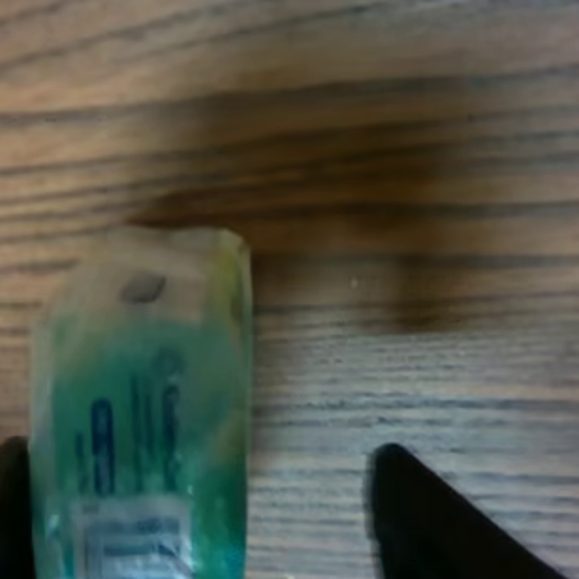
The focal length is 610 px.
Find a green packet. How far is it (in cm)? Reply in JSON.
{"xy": [141, 344], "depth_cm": 7.7}
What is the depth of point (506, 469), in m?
0.120
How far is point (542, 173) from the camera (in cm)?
10.5
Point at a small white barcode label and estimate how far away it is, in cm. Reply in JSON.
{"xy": [128, 531], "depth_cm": 7.9}
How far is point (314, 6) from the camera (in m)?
0.106
